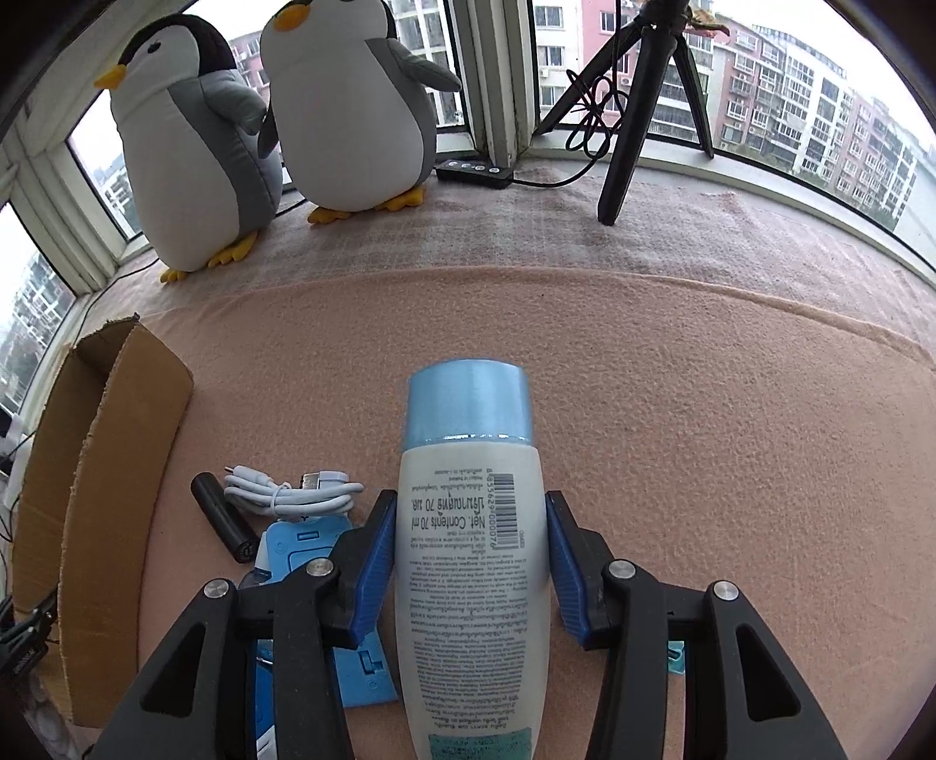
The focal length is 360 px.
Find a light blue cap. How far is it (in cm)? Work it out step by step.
Location: (460, 399)
Endpoints: (407, 406), (529, 400)
Size in the image = sqrt((529 - 407)^2 + (406 - 400)^2) = 122 px
Physical size: about 4.0 cm
Distance = focal length * physical size / size in the image = 360 * 4.0 / 122 = 11.8 cm
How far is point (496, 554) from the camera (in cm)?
8.8
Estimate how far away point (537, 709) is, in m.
0.08
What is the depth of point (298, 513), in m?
0.12
